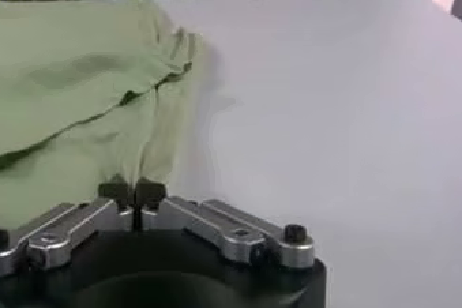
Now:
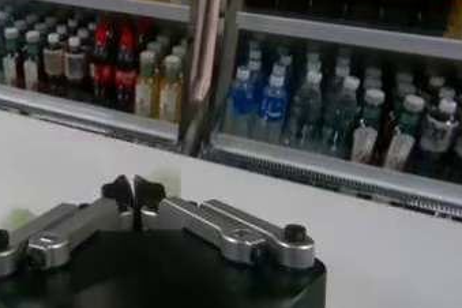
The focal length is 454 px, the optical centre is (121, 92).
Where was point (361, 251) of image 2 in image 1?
[181, 22]
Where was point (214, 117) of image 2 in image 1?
hidden
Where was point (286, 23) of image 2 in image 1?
out of view
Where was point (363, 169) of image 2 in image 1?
hidden
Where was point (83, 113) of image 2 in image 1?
out of view
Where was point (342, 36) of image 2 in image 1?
out of view
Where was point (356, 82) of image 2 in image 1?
out of view
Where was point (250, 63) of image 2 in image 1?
out of view
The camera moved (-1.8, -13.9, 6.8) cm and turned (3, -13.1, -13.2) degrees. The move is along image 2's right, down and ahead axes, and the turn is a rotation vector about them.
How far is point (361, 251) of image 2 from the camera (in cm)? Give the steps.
Match in image 1: (181, 22)
Lens distortion: small
With the camera's turn undone = (181, 22) rotated by (-3, 13.1, 13.2) degrees = (303, 71)
Parallax in y = 71 - 251 = -180 px
Pixels from centre = 71 - 92 = -21 px
Depth = (focal length * move down - pixels from centre * move ahead) / parallax = (454 * (-13.9) - (-21) * 6.8) / (-180) = (-6310.6 - (-142.8)) / (-180) = -6167.8 / (-180) = 34.3 cm
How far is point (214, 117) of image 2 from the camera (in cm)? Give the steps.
Match in image 1: hidden, so can't triangulate
Estimated depth ≈ 117.4 cm
